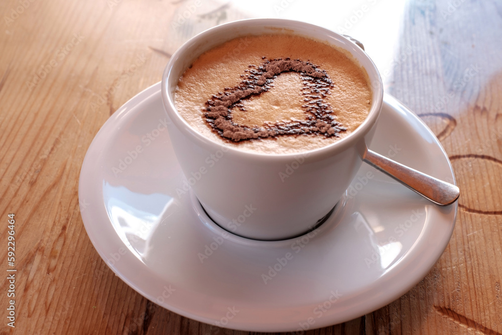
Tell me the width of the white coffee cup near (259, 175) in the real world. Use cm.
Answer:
9.0
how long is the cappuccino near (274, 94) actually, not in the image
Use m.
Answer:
0.088
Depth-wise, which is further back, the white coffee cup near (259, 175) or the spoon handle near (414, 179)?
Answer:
spoon handle
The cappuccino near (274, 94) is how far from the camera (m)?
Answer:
0.265
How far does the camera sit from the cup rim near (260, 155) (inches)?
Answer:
8.7
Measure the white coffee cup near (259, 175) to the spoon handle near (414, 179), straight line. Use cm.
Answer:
8.0
